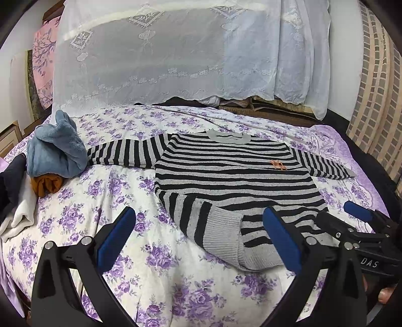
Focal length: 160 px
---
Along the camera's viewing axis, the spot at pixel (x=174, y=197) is 26 centimetres out.
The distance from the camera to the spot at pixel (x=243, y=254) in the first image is 18 centimetres.
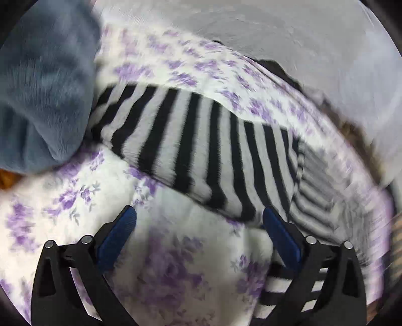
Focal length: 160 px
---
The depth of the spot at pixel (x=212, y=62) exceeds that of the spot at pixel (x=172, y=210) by 18 centimetres.
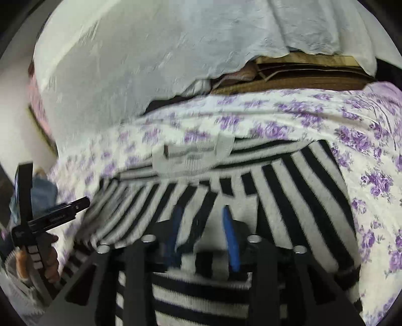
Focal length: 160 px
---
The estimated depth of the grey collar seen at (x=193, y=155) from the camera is 26 centimetres.
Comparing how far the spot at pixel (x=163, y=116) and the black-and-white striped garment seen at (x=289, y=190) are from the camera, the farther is the spot at pixel (x=163, y=116).
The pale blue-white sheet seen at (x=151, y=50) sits 43 centimetres from the camera.
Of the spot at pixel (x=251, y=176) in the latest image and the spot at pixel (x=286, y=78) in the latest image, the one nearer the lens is the spot at pixel (x=251, y=176) in the latest image.
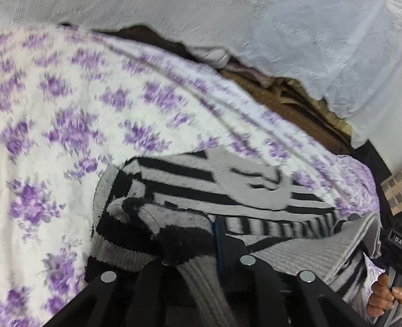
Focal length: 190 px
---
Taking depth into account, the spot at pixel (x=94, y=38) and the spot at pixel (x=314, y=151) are 57 centimetres apart.
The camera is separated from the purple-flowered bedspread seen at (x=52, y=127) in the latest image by 17 centimetres.
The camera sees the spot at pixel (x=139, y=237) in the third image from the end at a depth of 9 centimetres.
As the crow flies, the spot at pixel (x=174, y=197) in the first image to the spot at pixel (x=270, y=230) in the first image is 19 centimetres.
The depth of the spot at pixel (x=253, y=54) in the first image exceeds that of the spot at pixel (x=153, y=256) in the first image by 41 centimetres.
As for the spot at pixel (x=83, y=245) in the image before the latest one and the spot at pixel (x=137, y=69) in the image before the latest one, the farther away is the spot at pixel (x=137, y=69) in the image before the latest one.
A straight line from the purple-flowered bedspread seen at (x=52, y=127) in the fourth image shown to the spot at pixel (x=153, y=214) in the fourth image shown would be 18 centimetres long.
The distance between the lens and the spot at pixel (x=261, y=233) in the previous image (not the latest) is 12 centimetres.
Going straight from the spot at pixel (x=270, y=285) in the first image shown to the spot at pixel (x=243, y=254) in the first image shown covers 8 centimetres.
